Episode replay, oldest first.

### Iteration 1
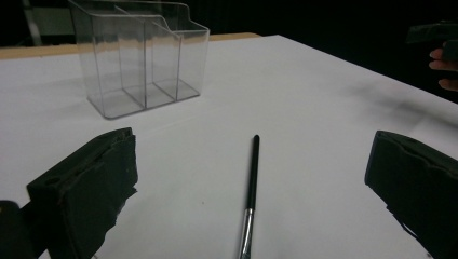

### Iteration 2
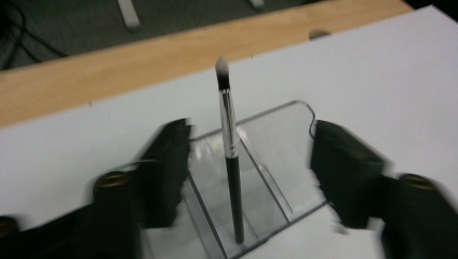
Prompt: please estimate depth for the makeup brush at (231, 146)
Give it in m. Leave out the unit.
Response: 0.115

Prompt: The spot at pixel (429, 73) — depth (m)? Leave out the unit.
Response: 0.338

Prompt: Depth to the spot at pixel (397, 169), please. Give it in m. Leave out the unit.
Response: 0.251

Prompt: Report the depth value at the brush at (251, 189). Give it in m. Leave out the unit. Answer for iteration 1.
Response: 0.196

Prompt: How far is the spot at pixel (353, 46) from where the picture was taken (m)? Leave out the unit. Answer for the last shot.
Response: 0.348

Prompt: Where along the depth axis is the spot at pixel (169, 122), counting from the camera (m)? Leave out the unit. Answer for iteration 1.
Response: 0.256

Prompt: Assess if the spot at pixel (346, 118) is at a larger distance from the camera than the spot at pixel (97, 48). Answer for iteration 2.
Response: nope

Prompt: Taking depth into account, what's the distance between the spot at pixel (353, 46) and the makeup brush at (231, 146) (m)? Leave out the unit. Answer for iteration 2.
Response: 0.326

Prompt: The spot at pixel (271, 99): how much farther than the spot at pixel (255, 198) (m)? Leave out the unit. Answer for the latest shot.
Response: 0.063

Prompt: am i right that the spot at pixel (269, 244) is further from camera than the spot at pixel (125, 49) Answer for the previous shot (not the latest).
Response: nope

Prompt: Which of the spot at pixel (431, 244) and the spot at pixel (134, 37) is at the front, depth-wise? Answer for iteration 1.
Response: spot at pixel (431, 244)

